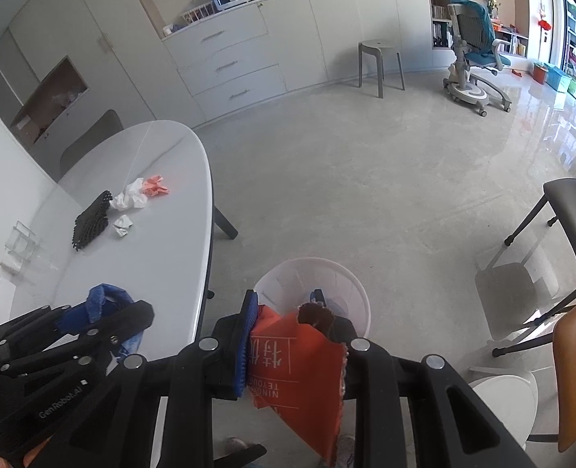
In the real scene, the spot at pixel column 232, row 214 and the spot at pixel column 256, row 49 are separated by 1.40 m, point to point.
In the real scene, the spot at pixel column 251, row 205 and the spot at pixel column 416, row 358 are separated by 1.13 m, point to point.
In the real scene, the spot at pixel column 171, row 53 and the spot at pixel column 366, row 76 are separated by 1.73 m, point to point.
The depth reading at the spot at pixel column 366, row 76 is 1.92 m.
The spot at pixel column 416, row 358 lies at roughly 0.78 m from the camera.
